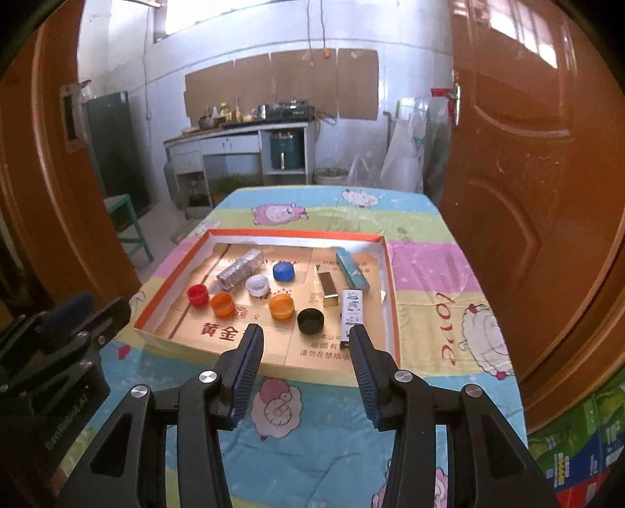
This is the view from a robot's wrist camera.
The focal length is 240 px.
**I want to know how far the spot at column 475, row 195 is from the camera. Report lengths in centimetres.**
66.2

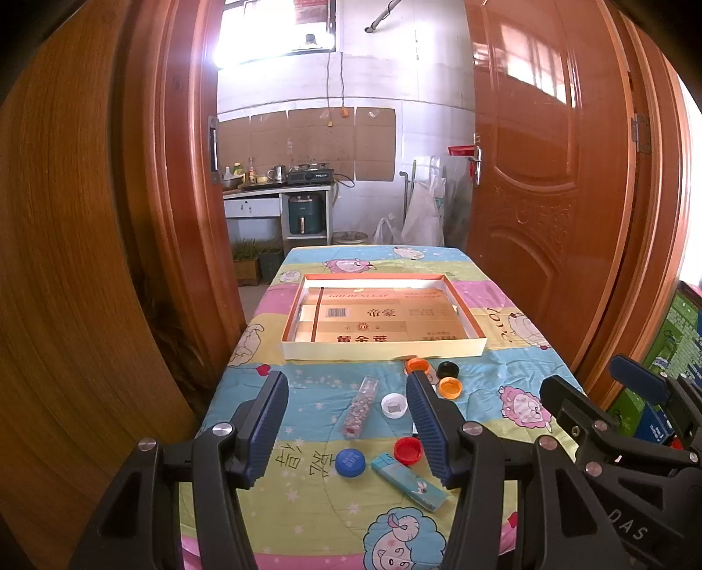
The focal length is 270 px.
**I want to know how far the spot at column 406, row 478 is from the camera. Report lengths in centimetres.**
21.4

